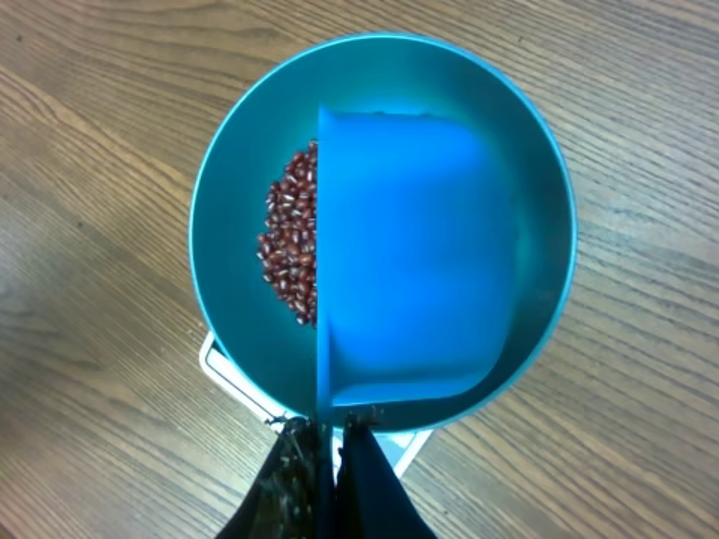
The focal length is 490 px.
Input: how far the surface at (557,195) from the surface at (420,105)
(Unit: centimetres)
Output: Roughly 8.9 cm.
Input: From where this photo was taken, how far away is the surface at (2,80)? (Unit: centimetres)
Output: Roughly 38.9 cm.
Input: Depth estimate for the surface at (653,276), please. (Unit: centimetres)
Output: Roughly 26.3 cm.
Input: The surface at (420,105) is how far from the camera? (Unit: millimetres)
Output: Roughly 241 mm.
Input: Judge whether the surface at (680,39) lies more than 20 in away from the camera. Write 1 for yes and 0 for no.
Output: 0
